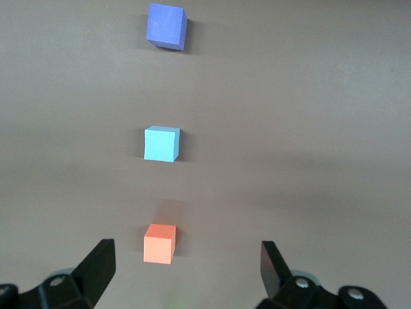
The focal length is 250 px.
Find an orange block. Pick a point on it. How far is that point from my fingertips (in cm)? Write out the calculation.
Where the fingertips would meet: at (191, 246), depth ≈ 16.4 cm
Orange block: at (159, 244), depth ≈ 54.3 cm
Ahead = object depth − fingertip depth = 54.3 − 16.4 = 37.9 cm
Right of the fingertips ≈ -9.3 cm
Down from the fingertips ≈ 13.6 cm
Total distance = √(ahead² + right² + down²) = √(37.9² + (-9.3)² + 13.6²) = 41.3 cm
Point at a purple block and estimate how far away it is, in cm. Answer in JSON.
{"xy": [167, 26], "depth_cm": 43.4}
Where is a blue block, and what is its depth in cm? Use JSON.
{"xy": [161, 144], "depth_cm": 48.0}
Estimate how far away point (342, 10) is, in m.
0.474
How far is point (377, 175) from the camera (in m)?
0.549
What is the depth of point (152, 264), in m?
0.623
